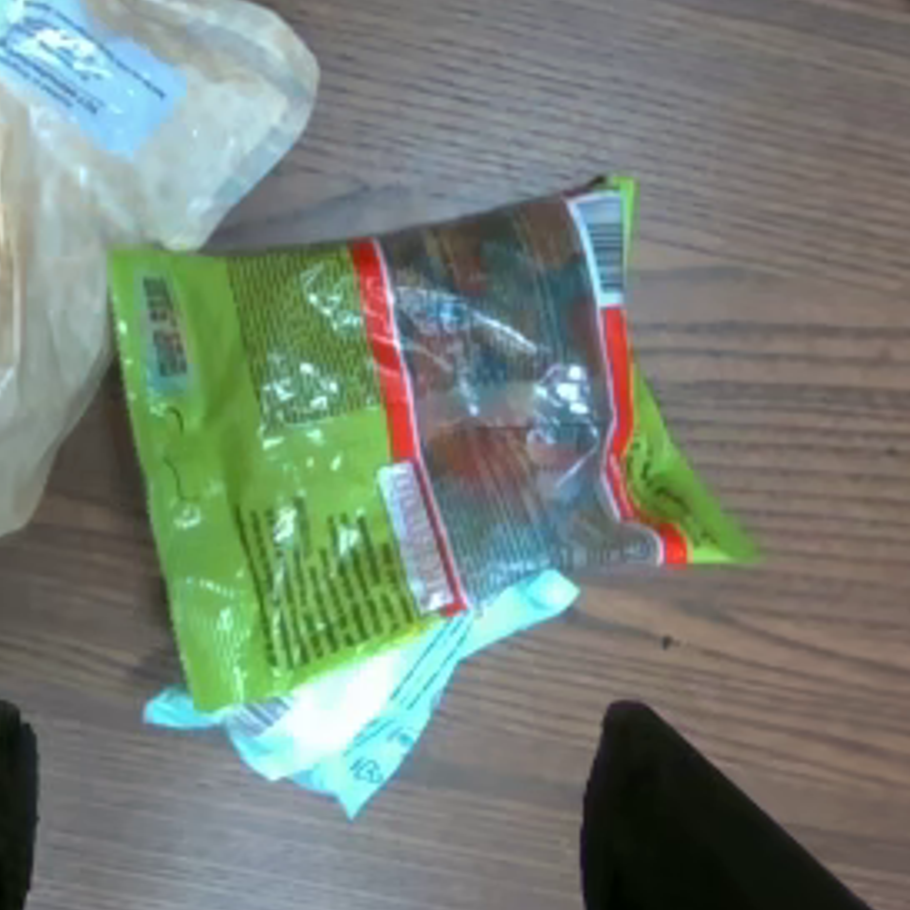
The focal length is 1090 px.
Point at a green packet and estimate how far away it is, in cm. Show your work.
Position in the image: (408, 448)
Opposite edges: (149, 486), (630, 366)
Apparent span = √((630 - 149)² + (486 - 366)²) = 496 px
Real span ≈ 15.7 cm
Depth = focal length · real span / apparent span = 1090 · 15.7 / 496 = 34.5 cm
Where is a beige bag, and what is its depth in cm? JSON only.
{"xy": [118, 88], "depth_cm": 31.1}
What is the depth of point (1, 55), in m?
0.298
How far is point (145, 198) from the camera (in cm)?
33.0
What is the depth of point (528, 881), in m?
0.392
